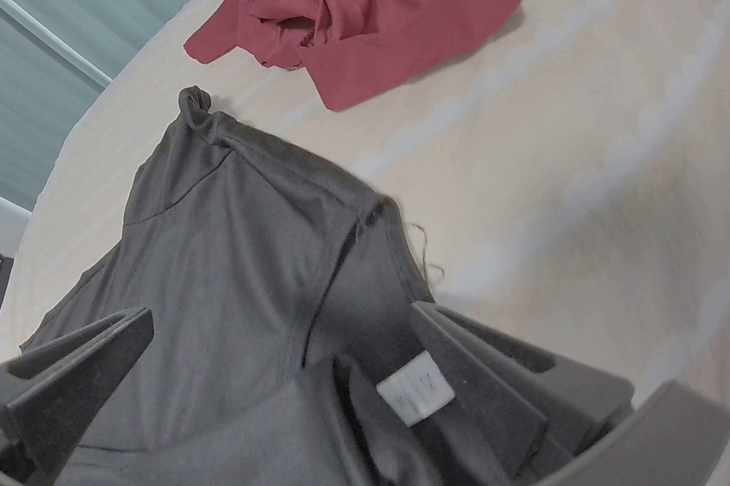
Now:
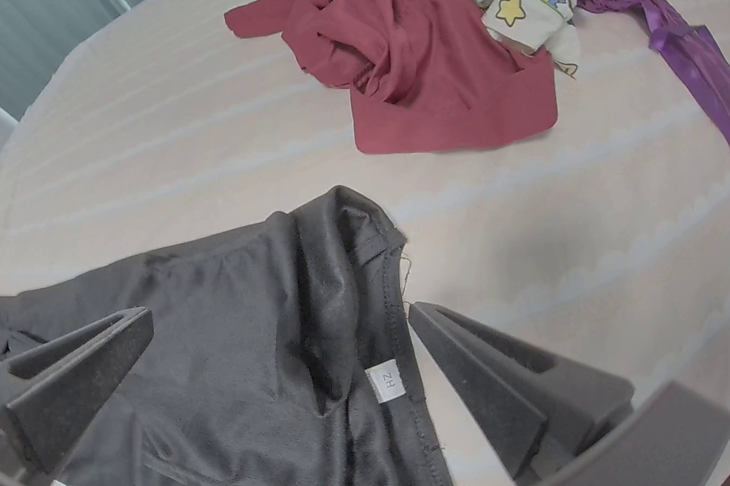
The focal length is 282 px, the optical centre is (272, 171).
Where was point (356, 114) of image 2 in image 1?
[312, 72]
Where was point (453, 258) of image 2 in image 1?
[467, 179]
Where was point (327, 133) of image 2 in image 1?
[297, 109]
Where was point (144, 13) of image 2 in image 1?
[125, 78]
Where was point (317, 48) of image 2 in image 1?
[267, 35]
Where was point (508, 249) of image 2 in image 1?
[528, 146]
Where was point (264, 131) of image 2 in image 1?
hidden
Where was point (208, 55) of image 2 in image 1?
[181, 89]
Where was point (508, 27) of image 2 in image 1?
out of view
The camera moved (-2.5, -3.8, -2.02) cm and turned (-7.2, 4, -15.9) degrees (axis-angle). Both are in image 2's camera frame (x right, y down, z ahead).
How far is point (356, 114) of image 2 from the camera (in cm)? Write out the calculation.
Same point in image 1: (312, 72)
Lens distortion: small
Corrected for the turn = (312, 72) rotated by (7.2, -4, 15.9) degrees = (325, 45)
Shift in y = 45 − 114 = -69 px
Pixels from centre = 45 − 171 = -126 px
Depth = (focal length × move down − pixels from centre × move ahead) ÷ shift = (282 × (-3.8) − (-126) × (-2.02)) ÷ (-69) = (-1071.6 − 254.52) ÷ (-69) = -1326.12 ÷ (-69) = 19.2 cm
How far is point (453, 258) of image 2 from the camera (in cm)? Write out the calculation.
Same point in image 1: (467, 179)
Lens distortion: too large to triangulate
Estimated depth ≈ 14.4 cm
